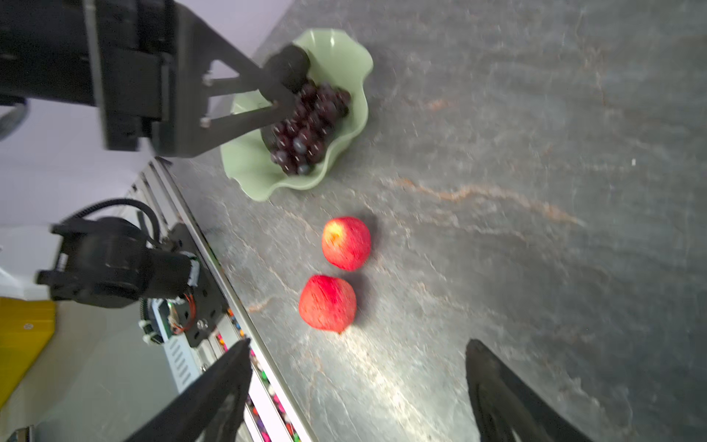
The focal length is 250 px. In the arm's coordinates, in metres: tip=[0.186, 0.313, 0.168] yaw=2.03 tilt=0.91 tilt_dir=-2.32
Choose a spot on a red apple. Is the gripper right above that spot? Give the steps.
Red apple: pixel (327, 300)
Going straight down, the gripper lands at: (425, 329)
Offset right in the picture ≈ -0.077 m
Offset up in the picture ≈ 0.024 m
Picture right, in the arm's axes = (cos(yaw), sin(yaw)) = (cos(2.03), sin(2.03)) = (-0.443, 0.896)
Picture up, in the arm's axes = (-sin(yaw), cos(yaw)) = (-0.896, -0.443)
Move = offset right · picture right + offset up · picture up = -0.077 · (-0.443, 0.896) + 0.024 · (-0.896, -0.443) = (0.013, -0.080) m
Target = tip + move = (0.186, 0.313) + (0.013, -0.080) = (0.199, 0.233) m
Length of the move = √(0.013² + (-0.080)²) = 0.081 m
Lined up (within 0.02 m)? 0.081 ≥ 0.02, so no
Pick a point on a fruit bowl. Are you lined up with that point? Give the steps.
Fruit bowl: pixel (342, 62)
Going straight down, the gripper lands at: (425, 329)
Offset right in the picture ≈ -0.070 m
Offset up in the picture ≈ 0.305 m
Picture right, in the arm's axes = (cos(yaw), sin(yaw)) = (cos(2.03), sin(2.03)) = (-0.443, 0.896)
Picture up, in the arm's axes = (-sin(yaw), cos(yaw)) = (-0.896, -0.443)
Move = offset right · picture right + offset up · picture up = -0.070 · (-0.443, 0.896) + 0.305 · (-0.896, -0.443) = (-0.242, -0.198) m
Target = tip + move = (0.186, 0.313) + (-0.242, -0.198) = (-0.056, 0.115) m
Length of the move = √((-0.242)² + (-0.198)²) = 0.313 m
Lined up (within 0.02 m)? 0.313 ≥ 0.02, so no
